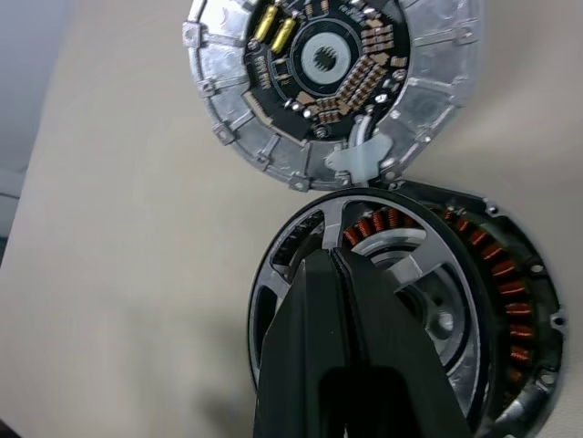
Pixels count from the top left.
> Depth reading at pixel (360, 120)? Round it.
0.12 m
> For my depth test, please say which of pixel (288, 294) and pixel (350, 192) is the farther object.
pixel (350, 192)
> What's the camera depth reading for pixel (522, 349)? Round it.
0.10 m
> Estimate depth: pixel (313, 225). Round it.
0.12 m
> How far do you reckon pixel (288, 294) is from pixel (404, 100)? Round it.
0.08 m
